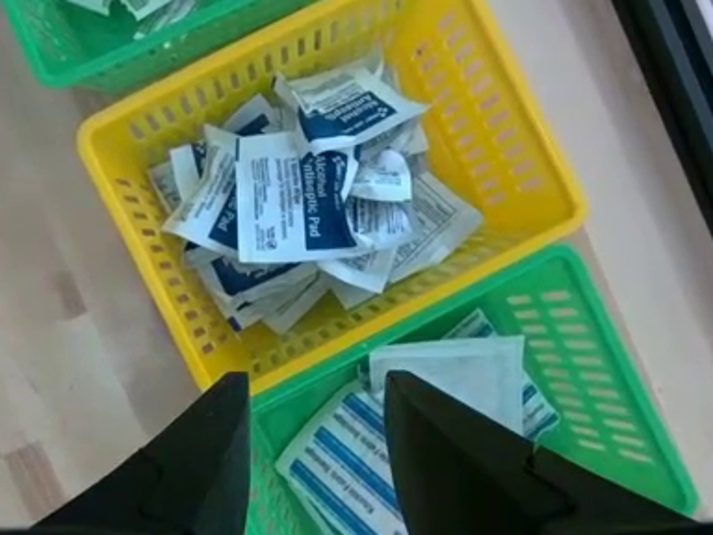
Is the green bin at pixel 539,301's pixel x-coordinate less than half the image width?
no

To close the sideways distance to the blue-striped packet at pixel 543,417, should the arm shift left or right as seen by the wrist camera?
right

